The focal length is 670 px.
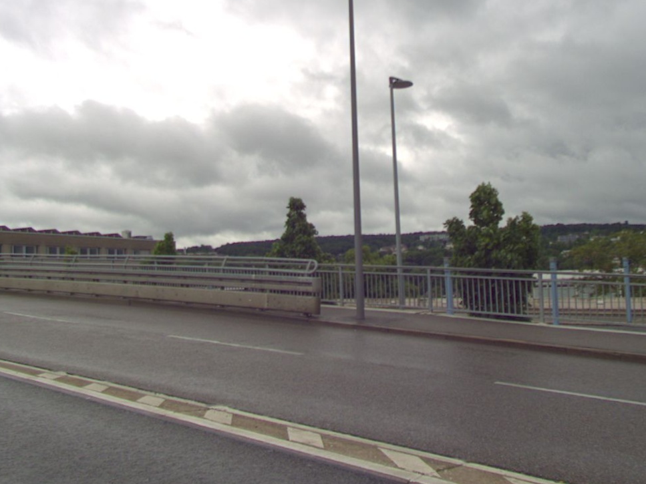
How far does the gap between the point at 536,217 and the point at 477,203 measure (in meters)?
1.30

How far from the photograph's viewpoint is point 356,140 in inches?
543

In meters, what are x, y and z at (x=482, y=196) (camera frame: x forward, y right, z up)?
(15.05, 3.58, 0.99)

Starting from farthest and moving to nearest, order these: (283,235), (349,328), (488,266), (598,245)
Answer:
(598,245) > (283,235) > (488,266) > (349,328)

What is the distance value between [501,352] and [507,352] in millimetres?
335

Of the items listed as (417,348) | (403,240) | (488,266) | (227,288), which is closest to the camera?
(417,348)

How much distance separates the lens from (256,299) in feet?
49.0

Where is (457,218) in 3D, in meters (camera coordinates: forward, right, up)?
(15.50, 3.10, 0.53)

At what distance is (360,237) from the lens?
13.6 metres

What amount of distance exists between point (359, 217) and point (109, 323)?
5.64 m

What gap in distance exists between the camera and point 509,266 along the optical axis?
45.9 feet

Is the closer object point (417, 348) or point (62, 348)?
point (62, 348)

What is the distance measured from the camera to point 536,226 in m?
15.1

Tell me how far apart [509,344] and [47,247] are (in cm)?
7630

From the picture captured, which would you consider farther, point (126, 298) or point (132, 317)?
point (126, 298)

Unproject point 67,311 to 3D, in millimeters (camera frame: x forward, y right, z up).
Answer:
(16329, -6302, -1662)

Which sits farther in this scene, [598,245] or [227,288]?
[598,245]

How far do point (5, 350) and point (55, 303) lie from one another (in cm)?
948

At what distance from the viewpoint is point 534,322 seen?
14.4m

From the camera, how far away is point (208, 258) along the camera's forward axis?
53.8 ft

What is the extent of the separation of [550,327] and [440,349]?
329cm

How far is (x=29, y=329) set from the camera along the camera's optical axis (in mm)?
12457

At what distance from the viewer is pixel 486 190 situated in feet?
49.4
